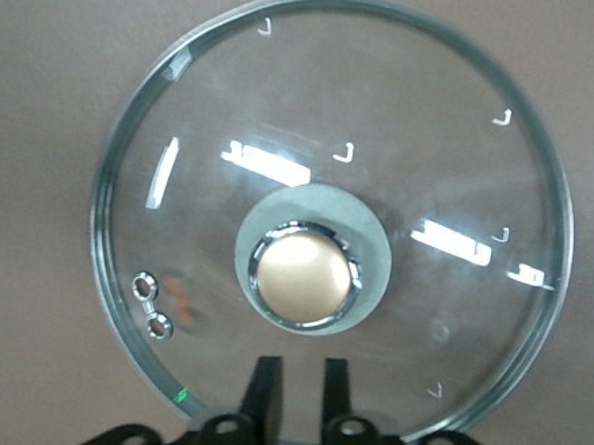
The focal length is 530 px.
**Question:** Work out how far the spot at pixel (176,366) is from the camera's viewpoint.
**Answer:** Its depth is about 0.290m.

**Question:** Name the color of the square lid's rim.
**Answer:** The lid is round; its rim is silver-grey.

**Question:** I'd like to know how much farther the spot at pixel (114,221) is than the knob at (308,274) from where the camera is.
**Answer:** 0.070m more distance.

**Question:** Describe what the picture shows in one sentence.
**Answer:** A round, clear glass lid with a gold-toned center knob lies on a plain brownish surface, with black gripper fingers at the bottom edge and bright light reflections on the glass.

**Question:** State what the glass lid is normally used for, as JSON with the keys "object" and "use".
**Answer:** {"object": "glass lid", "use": "covering a pot or pan while cooking"}

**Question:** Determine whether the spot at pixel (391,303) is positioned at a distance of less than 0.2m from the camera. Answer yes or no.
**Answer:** no

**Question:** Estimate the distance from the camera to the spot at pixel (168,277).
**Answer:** 0.282m.

